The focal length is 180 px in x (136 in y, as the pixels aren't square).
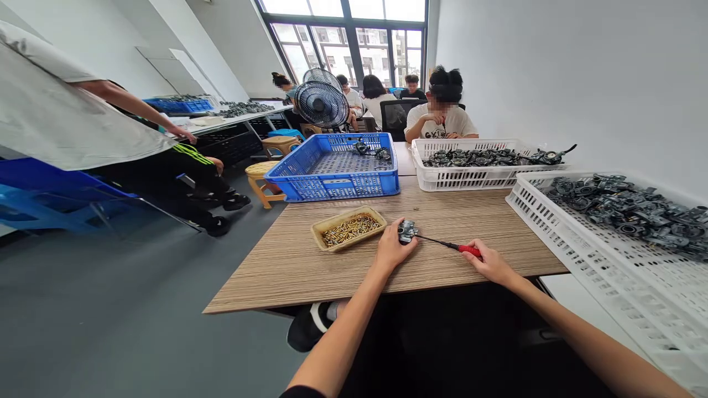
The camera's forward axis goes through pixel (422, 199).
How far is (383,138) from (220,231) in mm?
1618

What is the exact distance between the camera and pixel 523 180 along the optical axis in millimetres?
566

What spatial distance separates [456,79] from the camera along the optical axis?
925 millimetres

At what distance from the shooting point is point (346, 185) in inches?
24.42

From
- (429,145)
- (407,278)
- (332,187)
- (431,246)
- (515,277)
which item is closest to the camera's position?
(515,277)

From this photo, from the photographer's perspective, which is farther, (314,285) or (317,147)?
(317,147)

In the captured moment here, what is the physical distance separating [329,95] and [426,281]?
6.149 ft

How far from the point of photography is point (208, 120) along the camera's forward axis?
1609 mm

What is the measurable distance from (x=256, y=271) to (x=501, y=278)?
55.8 cm

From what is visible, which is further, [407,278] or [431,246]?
[431,246]

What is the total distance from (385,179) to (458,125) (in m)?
0.967

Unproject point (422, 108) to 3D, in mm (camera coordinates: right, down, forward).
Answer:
(2, -799, 1168)

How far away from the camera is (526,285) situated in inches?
13.84

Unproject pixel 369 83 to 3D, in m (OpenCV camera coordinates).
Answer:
(-0.495, -1.433, 1.655)

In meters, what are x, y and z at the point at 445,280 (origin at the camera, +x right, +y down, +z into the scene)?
(0.053, 0.243, 0.400)

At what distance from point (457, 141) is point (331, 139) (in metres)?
0.716

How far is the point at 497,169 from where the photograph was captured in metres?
0.663

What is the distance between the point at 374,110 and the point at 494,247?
6.938ft

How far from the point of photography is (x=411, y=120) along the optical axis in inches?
46.37

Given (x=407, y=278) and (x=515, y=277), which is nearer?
(x=515, y=277)

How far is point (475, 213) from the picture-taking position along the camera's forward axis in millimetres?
643

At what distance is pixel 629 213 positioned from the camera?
1.822 ft

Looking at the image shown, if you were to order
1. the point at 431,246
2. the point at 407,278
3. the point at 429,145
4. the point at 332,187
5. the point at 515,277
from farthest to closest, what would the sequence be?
the point at 429,145, the point at 332,187, the point at 431,246, the point at 407,278, the point at 515,277
